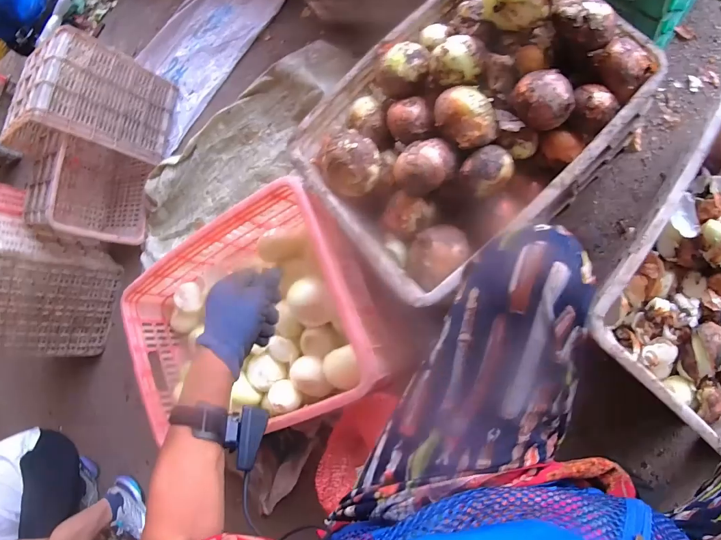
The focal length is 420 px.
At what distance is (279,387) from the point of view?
0.749 metres

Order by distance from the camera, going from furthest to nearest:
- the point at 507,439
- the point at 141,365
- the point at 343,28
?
1. the point at 343,28
2. the point at 141,365
3. the point at 507,439

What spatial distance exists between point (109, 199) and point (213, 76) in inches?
21.82

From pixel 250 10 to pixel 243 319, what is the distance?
1172mm

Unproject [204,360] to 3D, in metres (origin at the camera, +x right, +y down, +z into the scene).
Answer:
(-0.156, 0.091, 0.394)

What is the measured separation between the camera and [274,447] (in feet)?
3.102

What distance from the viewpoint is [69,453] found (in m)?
1.101

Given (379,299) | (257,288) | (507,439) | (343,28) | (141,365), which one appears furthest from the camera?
(343,28)

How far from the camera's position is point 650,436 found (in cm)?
60.8

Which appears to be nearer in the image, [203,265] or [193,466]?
[193,466]

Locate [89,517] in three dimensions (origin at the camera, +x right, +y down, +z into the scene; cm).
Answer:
(-87.8, 79.6, 96.2)

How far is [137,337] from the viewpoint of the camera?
796 mm

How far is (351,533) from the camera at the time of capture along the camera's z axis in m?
0.371

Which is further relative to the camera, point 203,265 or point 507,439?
point 203,265

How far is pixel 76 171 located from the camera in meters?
1.135

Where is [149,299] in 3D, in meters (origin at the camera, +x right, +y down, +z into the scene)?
(-0.467, 0.069, 0.849)

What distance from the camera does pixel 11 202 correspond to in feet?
3.432

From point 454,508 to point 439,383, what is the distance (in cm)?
11.2

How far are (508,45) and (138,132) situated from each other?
1.045 meters

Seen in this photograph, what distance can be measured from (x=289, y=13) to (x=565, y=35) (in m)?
0.894

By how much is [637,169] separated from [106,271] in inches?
56.74

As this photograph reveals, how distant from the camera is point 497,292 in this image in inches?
12.73
